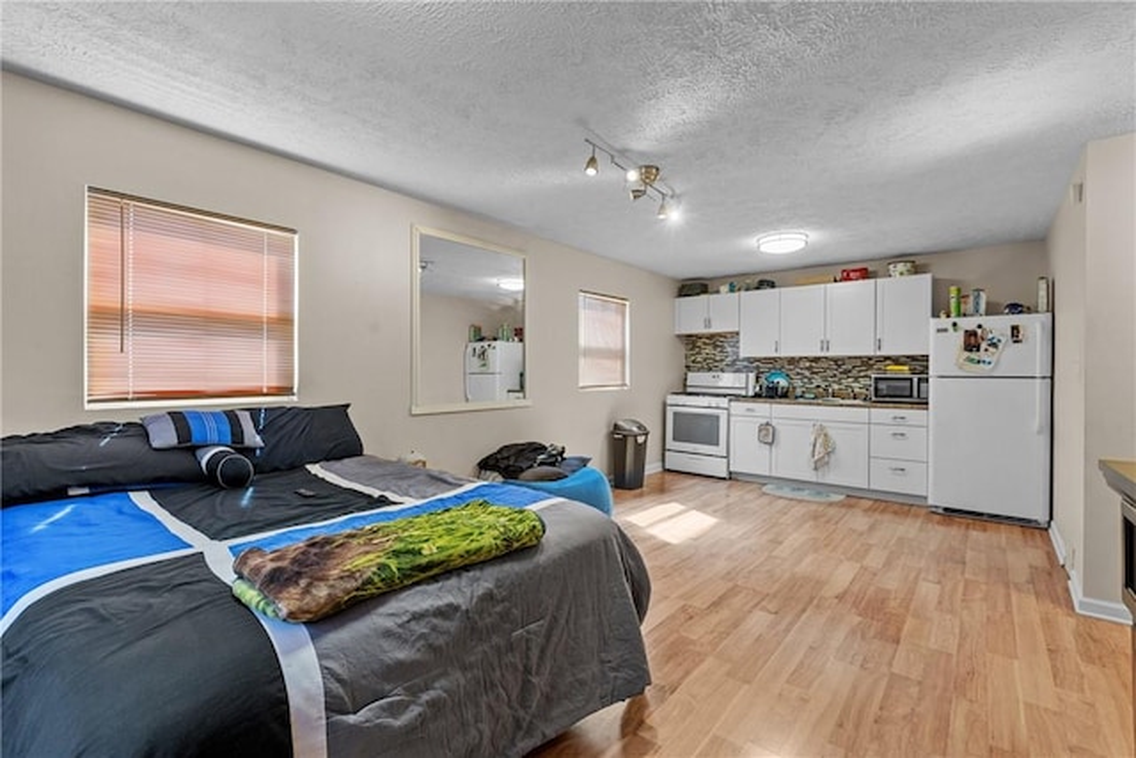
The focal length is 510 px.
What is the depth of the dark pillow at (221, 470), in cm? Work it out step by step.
Opposite edges: (199, 466), (254, 466)
Actual span ≈ 23.2 cm
Span in pixels = 254 − 199 = 55 px
Depth = focal length × actual span ÷ span in pixels = 510 × 23.2 ÷ 55 = 215.1 cm
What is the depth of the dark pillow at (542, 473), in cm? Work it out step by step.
Opposite edges: (518, 476), (568, 475)
Actual span ≈ 35.7 cm
Span in pixels = √((568 − 518)² + (476 − 475)²) = 50 px
Depth = focal length × actual span ÷ span in pixels = 510 × 35.7 ÷ 50 = 364.1 cm
